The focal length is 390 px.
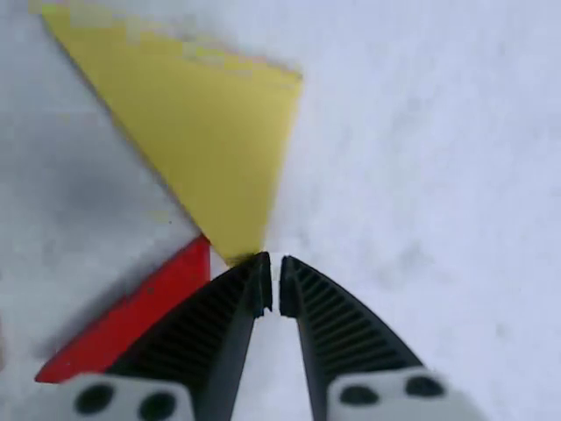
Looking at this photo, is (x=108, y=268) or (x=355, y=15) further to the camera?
(x=108, y=268)

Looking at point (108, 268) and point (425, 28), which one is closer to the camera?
point (425, 28)

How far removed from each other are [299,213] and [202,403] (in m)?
0.07

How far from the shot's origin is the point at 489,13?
0.10 m

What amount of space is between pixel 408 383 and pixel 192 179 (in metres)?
0.08

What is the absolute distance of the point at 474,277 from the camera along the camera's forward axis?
13.9cm

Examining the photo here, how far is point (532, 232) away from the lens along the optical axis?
13.1 cm

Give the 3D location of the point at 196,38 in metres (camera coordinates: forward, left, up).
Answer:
(0.107, 0.025, 0.046)

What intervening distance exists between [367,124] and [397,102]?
0.01 meters

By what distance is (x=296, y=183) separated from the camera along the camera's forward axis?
125 mm

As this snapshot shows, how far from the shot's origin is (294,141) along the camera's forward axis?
0.12 m

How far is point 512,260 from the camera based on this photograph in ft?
0.44

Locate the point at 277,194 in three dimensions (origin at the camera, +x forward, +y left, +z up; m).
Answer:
(0.126, 0.004, 0.005)

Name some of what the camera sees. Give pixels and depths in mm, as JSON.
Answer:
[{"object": "yellow triangle", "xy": [202, 132], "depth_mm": 117}]

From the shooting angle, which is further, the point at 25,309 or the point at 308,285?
the point at 25,309

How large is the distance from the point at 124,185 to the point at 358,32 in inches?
3.32

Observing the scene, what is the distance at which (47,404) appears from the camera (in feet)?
0.24

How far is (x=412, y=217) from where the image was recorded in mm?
129
